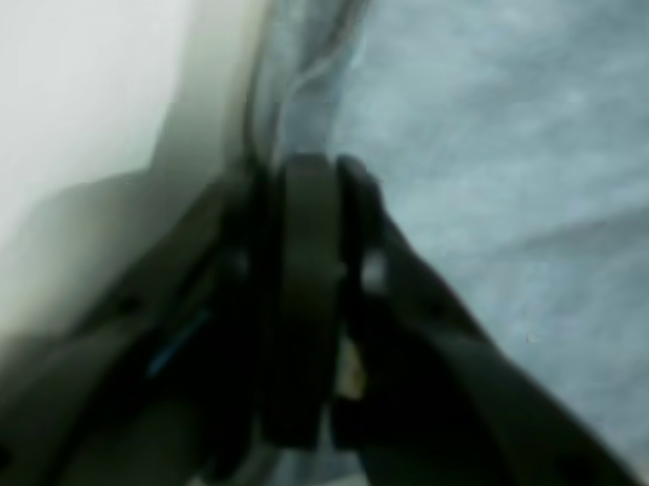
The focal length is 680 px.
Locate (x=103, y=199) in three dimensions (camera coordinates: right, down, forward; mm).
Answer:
(-37, -7, 114)

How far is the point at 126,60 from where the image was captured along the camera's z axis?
4.36 inches

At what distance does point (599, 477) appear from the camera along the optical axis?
0.064 m

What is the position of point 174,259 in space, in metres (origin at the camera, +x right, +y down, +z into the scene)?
(-0.020, 0.002, 0.092)

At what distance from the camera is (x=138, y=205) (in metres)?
0.117

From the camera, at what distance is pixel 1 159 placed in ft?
0.341

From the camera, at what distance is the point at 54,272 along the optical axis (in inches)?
4.40

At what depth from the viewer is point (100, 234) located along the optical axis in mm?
115

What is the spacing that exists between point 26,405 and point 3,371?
0.050m

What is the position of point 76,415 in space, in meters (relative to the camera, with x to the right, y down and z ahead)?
(-0.025, 0.017, 0.066)

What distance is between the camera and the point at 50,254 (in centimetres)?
11.1

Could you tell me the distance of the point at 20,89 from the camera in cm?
10.3

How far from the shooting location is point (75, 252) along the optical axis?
11.3 centimetres
